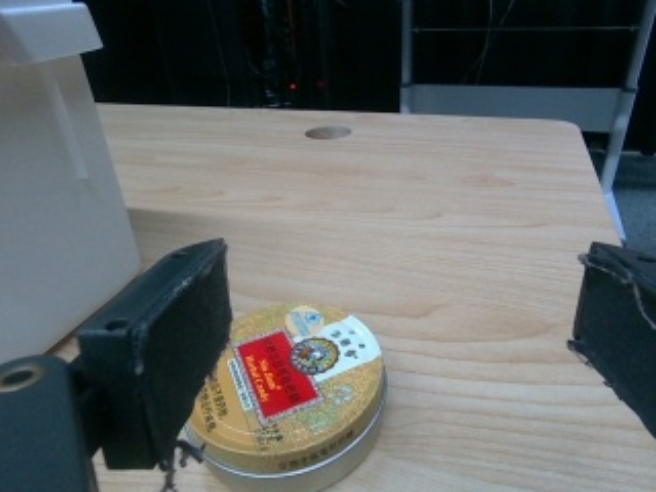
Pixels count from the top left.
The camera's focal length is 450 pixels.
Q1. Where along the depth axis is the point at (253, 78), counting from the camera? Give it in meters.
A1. Close to 1.879 m.

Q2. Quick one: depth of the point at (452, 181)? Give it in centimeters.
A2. The camera is 34.5 cm from the point at (452, 181).

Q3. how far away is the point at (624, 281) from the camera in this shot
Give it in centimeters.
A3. Roughly 7.7 cm from the viewpoint.

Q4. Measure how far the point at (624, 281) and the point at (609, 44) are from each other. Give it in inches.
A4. The distance is about 79.5 in.

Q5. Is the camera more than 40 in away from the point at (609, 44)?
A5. yes

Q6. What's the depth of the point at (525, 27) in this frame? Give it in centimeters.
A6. Maybe 164.9 cm.

